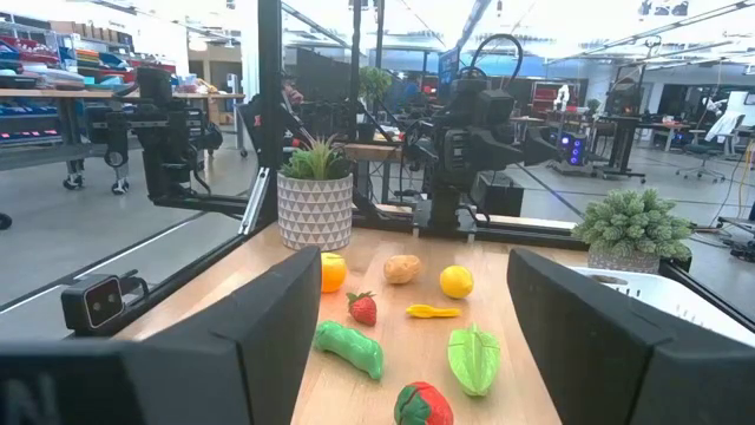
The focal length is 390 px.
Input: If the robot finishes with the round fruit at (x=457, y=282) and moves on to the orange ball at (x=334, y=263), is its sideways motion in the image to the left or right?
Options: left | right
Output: left
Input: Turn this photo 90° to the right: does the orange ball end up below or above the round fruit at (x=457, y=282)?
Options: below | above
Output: above
